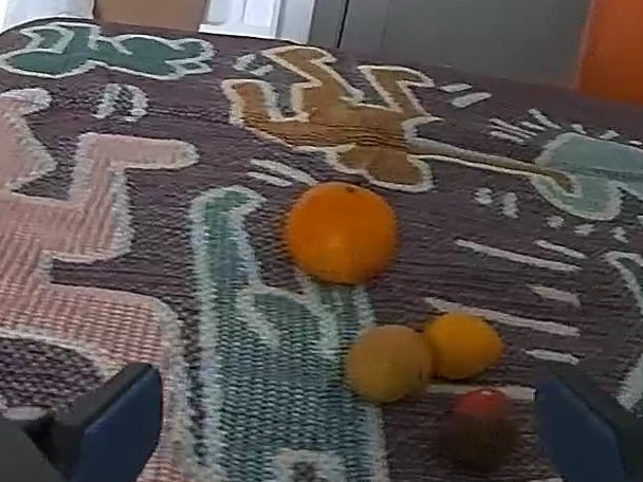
1. If the image were rotated by four quarter turns, would the dark red fruit near <477, 426> sit on the right or left?
Right
2. Sweeping across the image from its right edge, which of the large orange near <340, 234> or the small yellow-orange fruit near <462, 346> would the gripper draw level with first?
The small yellow-orange fruit
3. Copying the photo's arrangement of the large orange near <340, 234> and the dark red fruit near <477, 426> onto a shelf, which side would the dark red fruit near <477, 426> occupy, left or right?
Right
